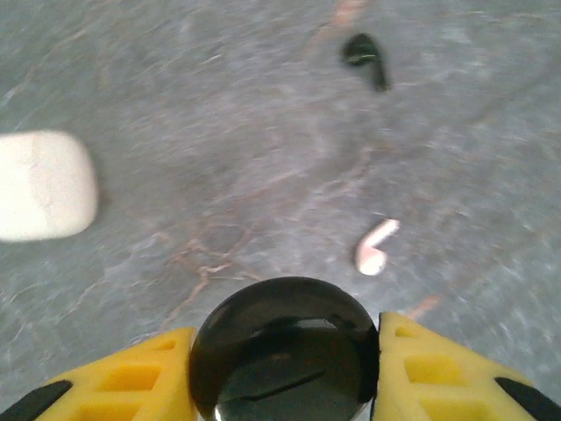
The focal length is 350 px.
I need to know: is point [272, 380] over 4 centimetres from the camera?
yep

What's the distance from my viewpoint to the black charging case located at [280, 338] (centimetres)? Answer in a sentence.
The camera's distance to the black charging case located at [280, 338] comes out to 7.8 centimetres.

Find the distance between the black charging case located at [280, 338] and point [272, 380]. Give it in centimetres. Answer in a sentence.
The actual distance between the black charging case located at [280, 338] and point [272, 380] is close to 1.0 centimetres.

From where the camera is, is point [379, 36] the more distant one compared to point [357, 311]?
yep

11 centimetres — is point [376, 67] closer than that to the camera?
nope

